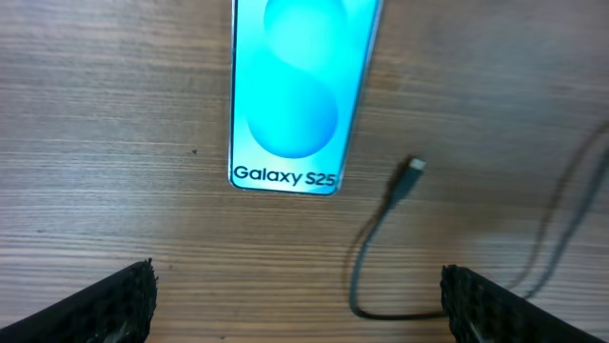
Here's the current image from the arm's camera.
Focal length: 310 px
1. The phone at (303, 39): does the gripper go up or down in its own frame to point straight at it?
up
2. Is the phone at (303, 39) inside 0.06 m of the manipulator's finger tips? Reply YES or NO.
NO
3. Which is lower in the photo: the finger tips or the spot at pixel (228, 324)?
the spot at pixel (228, 324)
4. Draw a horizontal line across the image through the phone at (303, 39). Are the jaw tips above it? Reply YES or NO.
NO
